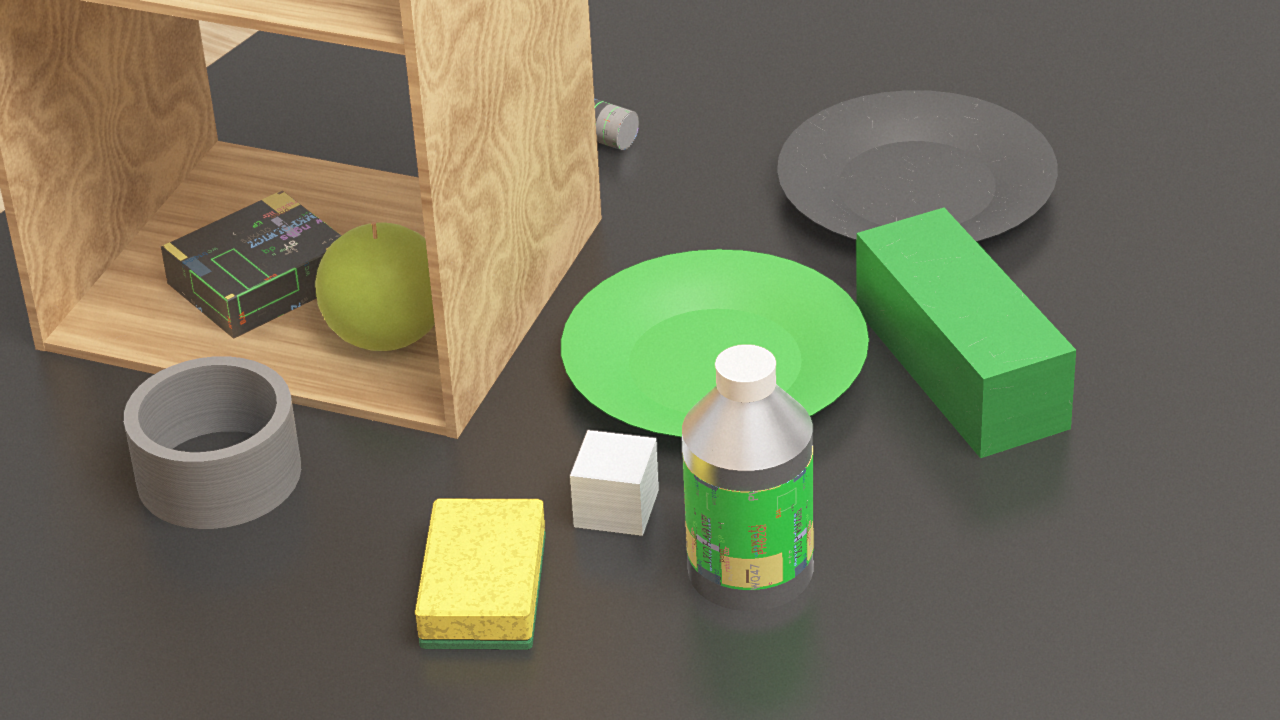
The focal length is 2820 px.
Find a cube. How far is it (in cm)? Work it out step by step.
Location: (614, 483)
Edge pixels: (608, 531), (620, 434)
Span in the image = sqrt((620 - 608)**2 + (531 - 434)**2) = 98 px
Actual span ~ 5.3 cm
Distance = focal length * actual span / span in the image = 2820 * 5.3 / 98 = 152.5 cm
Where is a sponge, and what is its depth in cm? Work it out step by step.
Location: (481, 574)
Edge pixels: (422, 574), (540, 574)
Span in the image = 540 - 422 = 118 px
Actual span ~ 6.1 cm
Distance = focal length * actual span / span in the image = 2820 * 6.1 / 118 = 145.8 cm
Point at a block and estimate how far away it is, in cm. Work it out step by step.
Location: (965, 332)
Edge pixels: (911, 375), (1016, 286)
Span in the image = sqrt((1016 - 911)**2 + (375 - 286)**2) = 138 px
Actual span ~ 7.9 cm
Distance = focal length * actual span / span in the image = 2820 * 7.9 / 138 = 161.4 cm
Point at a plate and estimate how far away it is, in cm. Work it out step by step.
Location: (917, 163)
Edge pixels: (778, 162), (1056, 167)
Span in the image = sqrt((1056 - 778)**2 + (167 - 162)**2) = 278 px
Actual span ~ 17.2 cm
Distance = focal length * actual span / span in the image = 2820 * 17.2 / 278 = 174.5 cm
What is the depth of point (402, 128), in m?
1.84
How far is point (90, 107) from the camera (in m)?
1.67
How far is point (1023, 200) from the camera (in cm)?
172.8
